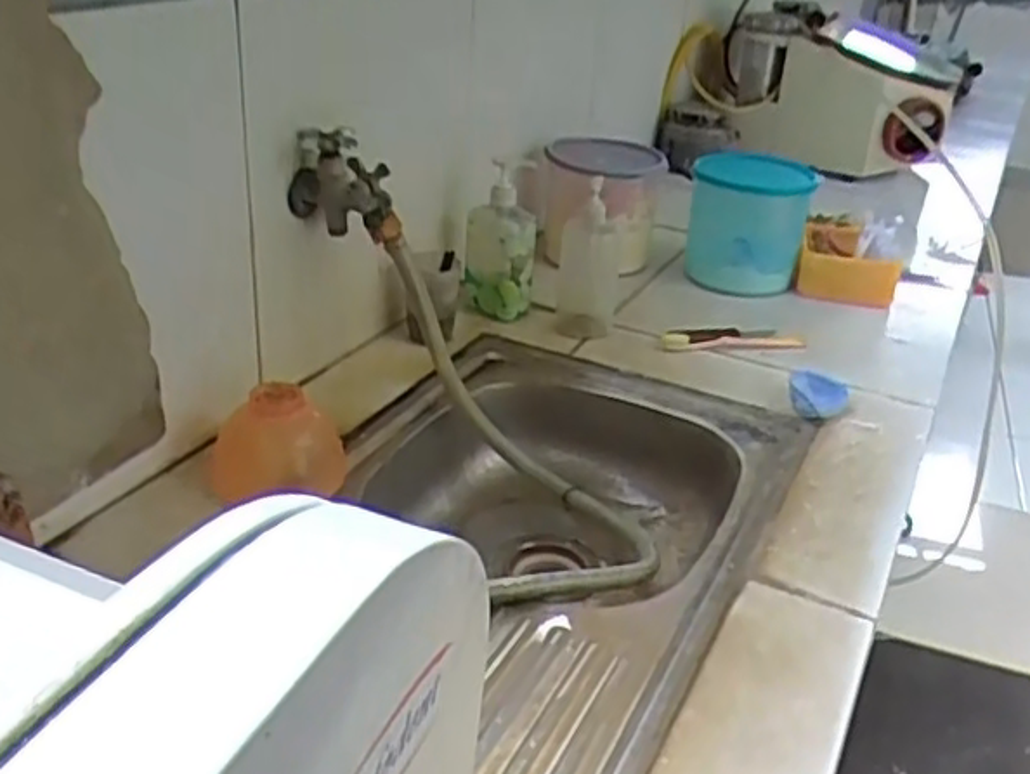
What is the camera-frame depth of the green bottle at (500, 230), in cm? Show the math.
Edge pixels: (503, 161), (495, 319)
True size across the line of sight ≈ 20.0 cm
Apparent size = √((503 - 495)² + (319 - 161)²) = 158 px
Focal length ≈ 1000 px
Depth = focal length × true size / apparent size = 1000 × 20.0 / 158 = 126.6 cm
